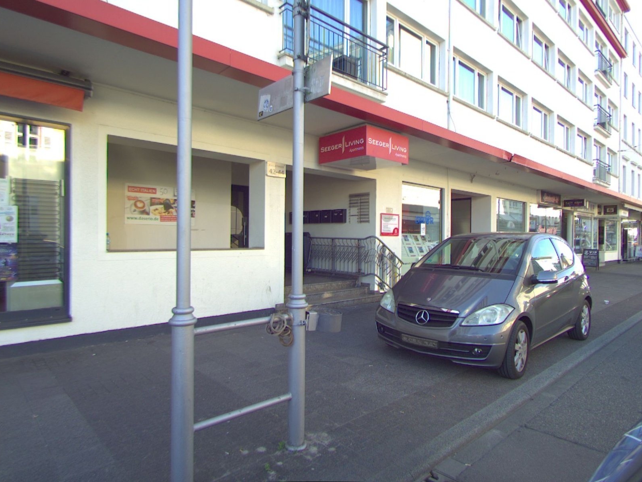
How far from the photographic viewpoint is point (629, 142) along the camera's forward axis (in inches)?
1058

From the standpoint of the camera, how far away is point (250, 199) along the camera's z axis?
23.9ft

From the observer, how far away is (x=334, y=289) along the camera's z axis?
27.7 feet

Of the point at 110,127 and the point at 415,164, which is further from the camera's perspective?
the point at 415,164

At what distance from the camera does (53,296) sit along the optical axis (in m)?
4.98

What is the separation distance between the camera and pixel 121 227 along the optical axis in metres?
7.26

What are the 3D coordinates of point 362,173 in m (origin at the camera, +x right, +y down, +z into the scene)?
(0.90, -1.42, 8.66)

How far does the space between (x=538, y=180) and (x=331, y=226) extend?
8.56 metres

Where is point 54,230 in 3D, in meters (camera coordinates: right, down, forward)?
(-3.38, -0.13, 5.02)

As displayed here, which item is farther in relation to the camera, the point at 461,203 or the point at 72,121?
the point at 461,203

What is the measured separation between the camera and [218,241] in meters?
14.2

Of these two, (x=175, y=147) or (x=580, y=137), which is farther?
(x=580, y=137)

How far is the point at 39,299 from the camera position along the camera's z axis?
488cm

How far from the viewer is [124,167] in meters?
7.29

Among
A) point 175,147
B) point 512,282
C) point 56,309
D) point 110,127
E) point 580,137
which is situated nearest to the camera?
point 512,282

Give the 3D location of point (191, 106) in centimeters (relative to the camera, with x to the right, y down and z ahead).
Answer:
(-72, -72, 221)

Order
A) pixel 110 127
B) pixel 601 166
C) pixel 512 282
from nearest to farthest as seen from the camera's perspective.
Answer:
pixel 512 282 → pixel 110 127 → pixel 601 166

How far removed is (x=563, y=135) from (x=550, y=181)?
240 inches

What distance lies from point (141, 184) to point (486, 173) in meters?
10.1

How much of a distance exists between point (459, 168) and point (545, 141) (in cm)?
718

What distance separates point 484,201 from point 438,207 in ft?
9.76

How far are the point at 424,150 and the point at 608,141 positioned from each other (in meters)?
19.9

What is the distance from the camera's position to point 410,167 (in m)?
9.87
